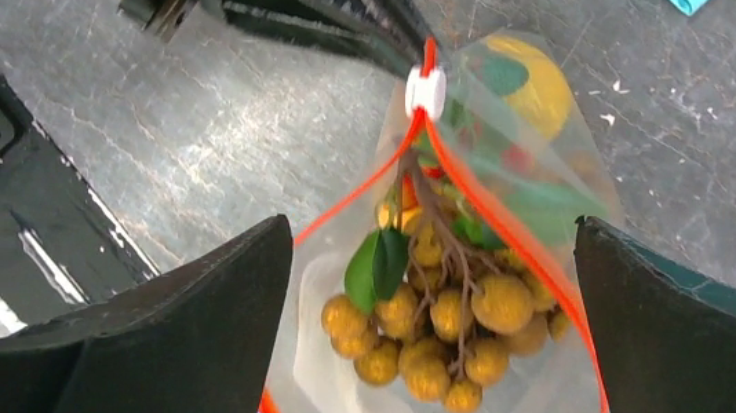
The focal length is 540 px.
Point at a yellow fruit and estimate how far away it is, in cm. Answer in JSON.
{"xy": [503, 299], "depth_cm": 23.1}
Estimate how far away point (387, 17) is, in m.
0.170
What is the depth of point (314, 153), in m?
0.413
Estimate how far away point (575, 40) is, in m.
0.400
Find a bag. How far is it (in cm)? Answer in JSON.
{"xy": [436, 278], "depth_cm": 26.2}
